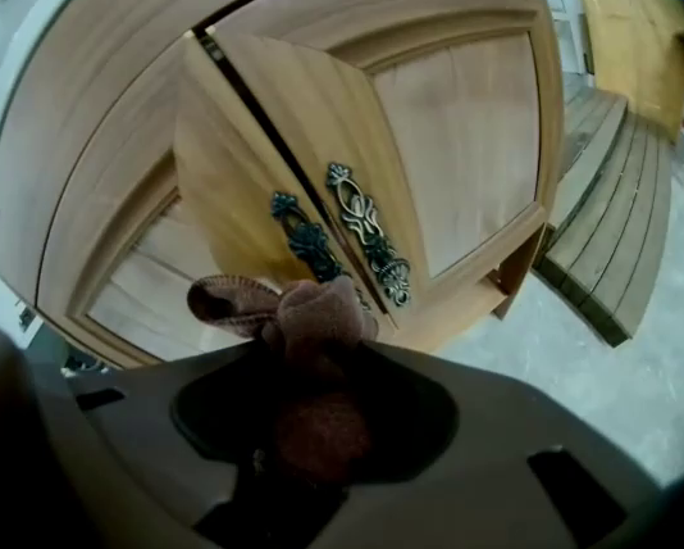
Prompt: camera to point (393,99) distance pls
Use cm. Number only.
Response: 7.1

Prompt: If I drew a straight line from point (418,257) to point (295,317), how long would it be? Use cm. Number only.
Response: 11.2

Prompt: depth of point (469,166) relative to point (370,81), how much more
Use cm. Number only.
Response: 5.2

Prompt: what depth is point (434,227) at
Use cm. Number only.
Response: 14.2

